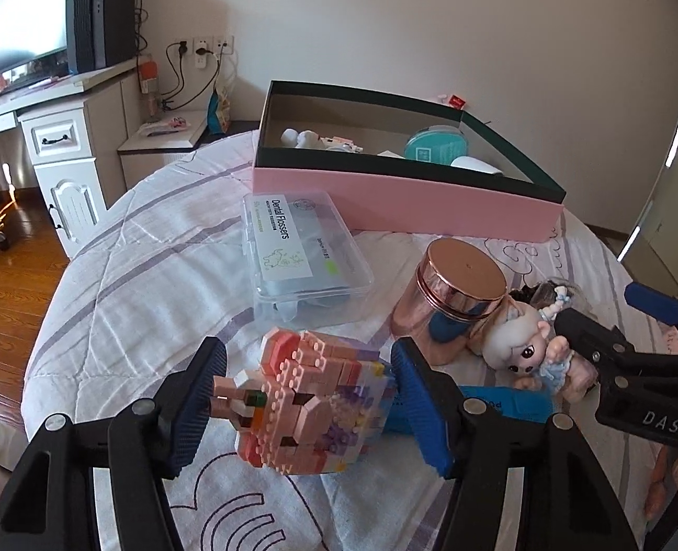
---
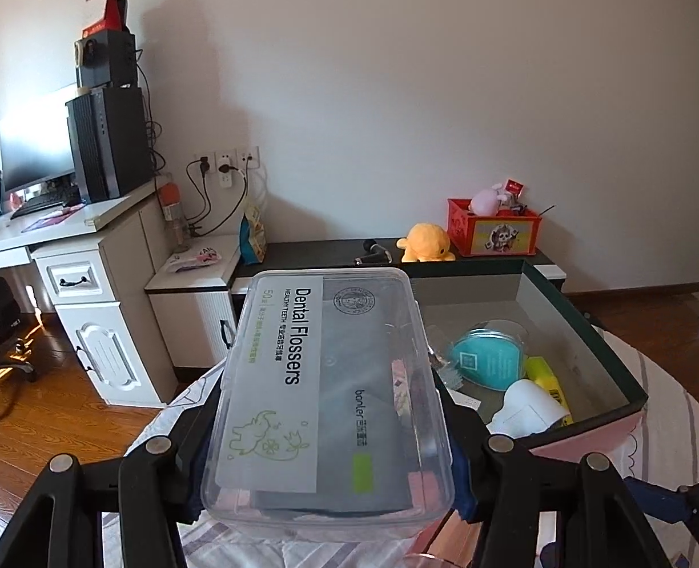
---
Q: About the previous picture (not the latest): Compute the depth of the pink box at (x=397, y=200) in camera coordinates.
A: 225 millimetres
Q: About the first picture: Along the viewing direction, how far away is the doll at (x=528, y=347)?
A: 140 millimetres
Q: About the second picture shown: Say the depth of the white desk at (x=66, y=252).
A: 758 millimetres
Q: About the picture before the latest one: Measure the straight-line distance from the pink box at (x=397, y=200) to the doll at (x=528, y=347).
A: 135 millimetres
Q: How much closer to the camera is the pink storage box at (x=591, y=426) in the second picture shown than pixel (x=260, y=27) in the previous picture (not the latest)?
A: 799 millimetres
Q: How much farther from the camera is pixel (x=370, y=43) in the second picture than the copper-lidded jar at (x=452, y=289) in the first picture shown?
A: 923 millimetres
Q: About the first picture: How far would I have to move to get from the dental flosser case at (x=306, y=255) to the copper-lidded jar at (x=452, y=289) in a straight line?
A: 72 millimetres
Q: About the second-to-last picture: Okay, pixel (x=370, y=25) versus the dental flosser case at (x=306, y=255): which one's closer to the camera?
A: the dental flosser case at (x=306, y=255)
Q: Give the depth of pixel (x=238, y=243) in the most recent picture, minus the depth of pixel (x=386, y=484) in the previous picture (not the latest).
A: 1122 millimetres
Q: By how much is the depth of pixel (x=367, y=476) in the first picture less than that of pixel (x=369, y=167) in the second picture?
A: 1162 millimetres
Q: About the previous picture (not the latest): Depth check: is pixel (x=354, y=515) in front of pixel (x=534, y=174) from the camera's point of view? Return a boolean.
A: true
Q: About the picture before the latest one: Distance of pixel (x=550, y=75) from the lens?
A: 1220 millimetres
